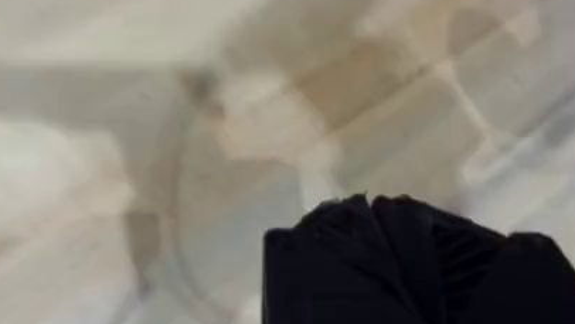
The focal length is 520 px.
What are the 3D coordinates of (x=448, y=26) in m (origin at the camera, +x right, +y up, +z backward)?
(0.122, 0.104, -0.405)

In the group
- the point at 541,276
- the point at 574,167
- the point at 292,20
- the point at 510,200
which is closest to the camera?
the point at 541,276

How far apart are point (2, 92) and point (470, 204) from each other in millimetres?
342

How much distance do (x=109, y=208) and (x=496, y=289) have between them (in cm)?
23.0

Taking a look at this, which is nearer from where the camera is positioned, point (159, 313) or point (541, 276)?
point (541, 276)

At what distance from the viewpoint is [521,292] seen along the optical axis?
146 millimetres

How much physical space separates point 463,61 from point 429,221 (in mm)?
270

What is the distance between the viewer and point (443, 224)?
6.93 inches

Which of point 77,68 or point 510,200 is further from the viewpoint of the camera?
point 510,200

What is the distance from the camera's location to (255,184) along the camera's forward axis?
345mm

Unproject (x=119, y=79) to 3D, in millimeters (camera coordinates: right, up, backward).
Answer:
(-102, 50, -307)

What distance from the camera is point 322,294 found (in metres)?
0.139

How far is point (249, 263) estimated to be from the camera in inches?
13.55

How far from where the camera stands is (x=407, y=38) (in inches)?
15.35

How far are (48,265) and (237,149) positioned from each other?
0.135 m

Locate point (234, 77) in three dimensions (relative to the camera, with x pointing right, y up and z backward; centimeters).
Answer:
(-3.5, 5.6, -33.7)

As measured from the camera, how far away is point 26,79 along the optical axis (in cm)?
28.6

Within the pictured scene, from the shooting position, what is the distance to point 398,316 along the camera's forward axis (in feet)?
0.440

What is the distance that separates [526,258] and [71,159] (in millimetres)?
244

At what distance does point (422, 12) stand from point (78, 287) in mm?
308

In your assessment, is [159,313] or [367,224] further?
[159,313]

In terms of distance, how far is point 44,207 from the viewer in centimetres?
29.2

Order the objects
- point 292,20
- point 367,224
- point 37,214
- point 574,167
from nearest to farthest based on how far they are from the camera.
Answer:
point 367,224 < point 37,214 < point 292,20 < point 574,167
